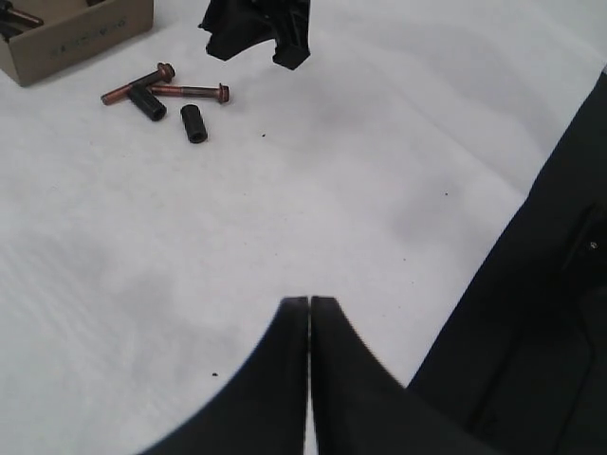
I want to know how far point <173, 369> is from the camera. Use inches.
The camera sees point <173, 369> at a depth of 13.6 inches.
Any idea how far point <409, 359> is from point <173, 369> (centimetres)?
From point <409, 359> to point <173, 369> it is 19.3 centimetres.
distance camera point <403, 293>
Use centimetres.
The camera sees point <403, 293> at a depth of 43.1 centimetres.
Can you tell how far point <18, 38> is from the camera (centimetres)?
The range from the camera to point <18, 38> is 39.3 centimetres.
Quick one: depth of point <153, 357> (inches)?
In this image, the depth of point <153, 357> is roughly 13.6 inches.
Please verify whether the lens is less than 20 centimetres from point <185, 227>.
nope
